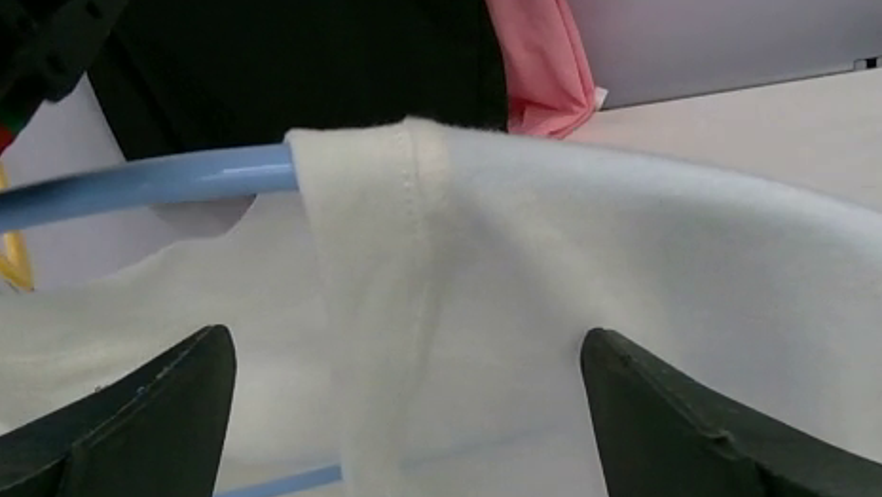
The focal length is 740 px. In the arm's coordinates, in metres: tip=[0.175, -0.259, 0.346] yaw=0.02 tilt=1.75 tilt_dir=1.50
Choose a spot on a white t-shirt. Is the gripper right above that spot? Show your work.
White t-shirt: pixel (410, 304)
Going straight down, the gripper lands at: (414, 351)
Error right in the picture ≈ 0.002 m
Error up in the picture ≈ 0.008 m
Picture right, in the arm's axes = (cos(yaw), sin(yaw)) = (cos(0.02), sin(0.02)) = (1.000, 0.020)
Picture up, in the arm's axes = (-sin(yaw), cos(yaw)) = (-0.020, 1.000)
Move = error right · picture right + error up · picture up = 0.002 · (1.000, 0.020) + 0.008 · (-0.020, 1.000) = (0.002, 0.008) m
New position = tip + move = (0.175, -0.259) + (0.002, 0.008) = (0.177, -0.251) m
Length of the move = √(0.002² + 0.008²) = 0.008 m
Lined up (within 0.02 m)? 0.008 < 0.02, so yes
